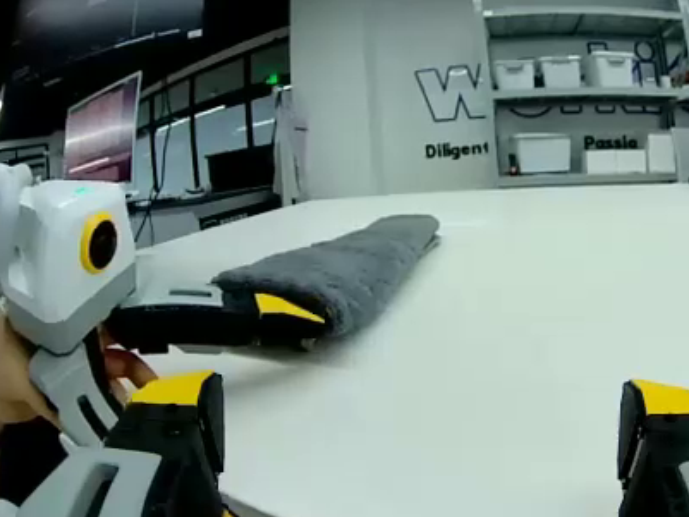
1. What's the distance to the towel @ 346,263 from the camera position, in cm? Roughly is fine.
The depth is 32 centimeters.
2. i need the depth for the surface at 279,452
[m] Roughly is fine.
About 0.16 meters.
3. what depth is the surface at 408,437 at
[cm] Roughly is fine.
16 centimeters from the camera.
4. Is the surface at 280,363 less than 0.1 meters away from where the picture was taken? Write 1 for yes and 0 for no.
0
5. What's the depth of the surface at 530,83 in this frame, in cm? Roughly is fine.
Looks like 194 centimeters.
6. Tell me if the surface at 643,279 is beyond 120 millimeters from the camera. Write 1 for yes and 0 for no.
1
